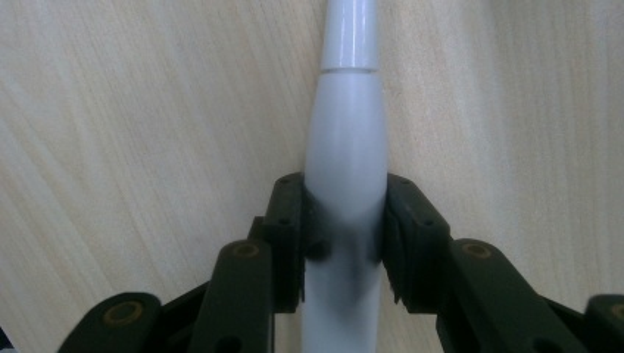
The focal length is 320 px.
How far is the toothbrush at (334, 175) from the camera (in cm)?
8.7
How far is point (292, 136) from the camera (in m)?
0.108
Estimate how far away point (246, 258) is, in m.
0.067
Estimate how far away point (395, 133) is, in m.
0.107
